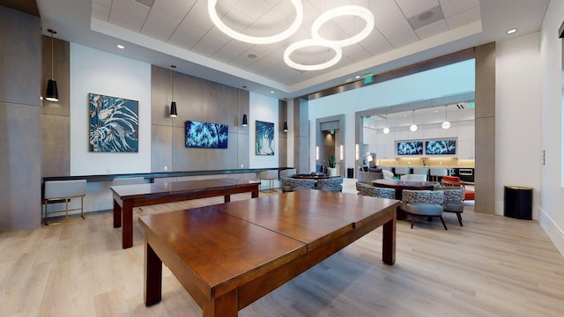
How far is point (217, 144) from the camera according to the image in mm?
6969

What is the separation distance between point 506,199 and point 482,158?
935 millimetres

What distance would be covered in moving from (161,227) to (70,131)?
4864mm

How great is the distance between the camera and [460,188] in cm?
405

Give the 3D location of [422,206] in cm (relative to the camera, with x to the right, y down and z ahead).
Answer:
(241, 82, 373)

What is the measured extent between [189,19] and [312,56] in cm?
299

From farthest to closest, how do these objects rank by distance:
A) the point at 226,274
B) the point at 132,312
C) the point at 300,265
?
the point at 132,312
the point at 300,265
the point at 226,274

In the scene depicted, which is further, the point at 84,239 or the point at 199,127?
the point at 199,127

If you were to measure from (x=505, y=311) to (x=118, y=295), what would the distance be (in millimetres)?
3306

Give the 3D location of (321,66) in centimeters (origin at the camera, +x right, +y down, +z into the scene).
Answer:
(80, -187, 442)

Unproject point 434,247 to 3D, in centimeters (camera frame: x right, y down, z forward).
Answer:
(211, 123, 300)

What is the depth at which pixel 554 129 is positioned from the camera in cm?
327

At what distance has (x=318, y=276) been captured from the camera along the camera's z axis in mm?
2312

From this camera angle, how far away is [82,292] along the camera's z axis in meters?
2.00

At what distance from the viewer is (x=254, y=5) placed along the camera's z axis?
378cm

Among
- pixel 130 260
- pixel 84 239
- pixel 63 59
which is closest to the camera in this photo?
pixel 130 260

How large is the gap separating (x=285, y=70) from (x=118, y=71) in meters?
4.27

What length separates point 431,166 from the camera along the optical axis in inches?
424

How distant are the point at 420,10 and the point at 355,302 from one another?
4792mm

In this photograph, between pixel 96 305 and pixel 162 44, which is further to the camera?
pixel 162 44

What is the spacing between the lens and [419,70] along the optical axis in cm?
581

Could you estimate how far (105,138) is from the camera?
497cm

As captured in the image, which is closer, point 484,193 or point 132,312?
point 132,312
